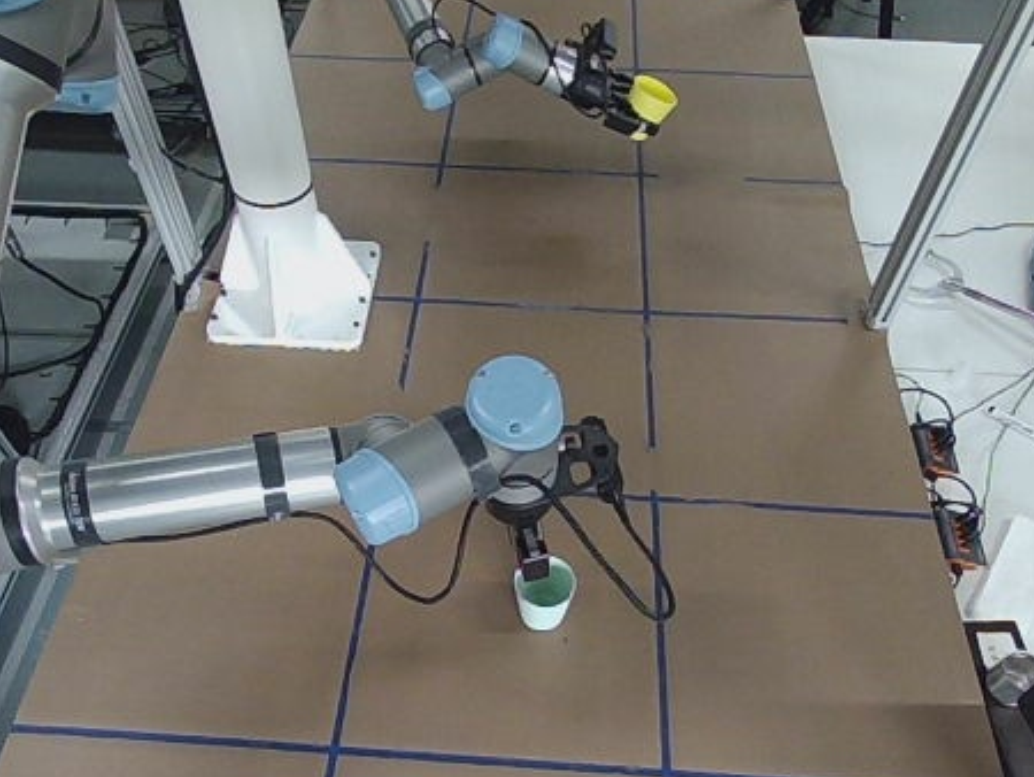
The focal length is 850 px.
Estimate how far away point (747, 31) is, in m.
2.052
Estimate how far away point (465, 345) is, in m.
1.418
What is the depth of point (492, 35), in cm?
137.8
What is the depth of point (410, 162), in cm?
171.9
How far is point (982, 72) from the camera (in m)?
1.085
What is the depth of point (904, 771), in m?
1.008
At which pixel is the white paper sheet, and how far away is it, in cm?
(1019, 582), 126.2 cm
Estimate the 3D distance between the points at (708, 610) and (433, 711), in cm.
38.9
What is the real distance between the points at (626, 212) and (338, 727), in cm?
111.7
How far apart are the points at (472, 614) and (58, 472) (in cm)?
55.2
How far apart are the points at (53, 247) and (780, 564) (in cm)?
250.3
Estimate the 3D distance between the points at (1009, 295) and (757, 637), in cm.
102.9
